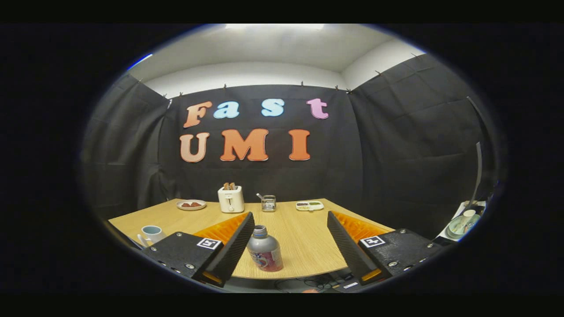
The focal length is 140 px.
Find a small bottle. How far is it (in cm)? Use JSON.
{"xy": [265, 251], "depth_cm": 26.1}
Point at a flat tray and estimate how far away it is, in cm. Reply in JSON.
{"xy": [309, 205], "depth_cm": 101.0}
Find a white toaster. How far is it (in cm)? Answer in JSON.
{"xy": [231, 198], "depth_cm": 80.9}
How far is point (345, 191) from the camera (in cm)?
120.7
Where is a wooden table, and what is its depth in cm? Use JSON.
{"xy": [303, 246], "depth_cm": 45.6}
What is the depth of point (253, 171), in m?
1.116
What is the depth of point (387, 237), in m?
0.067
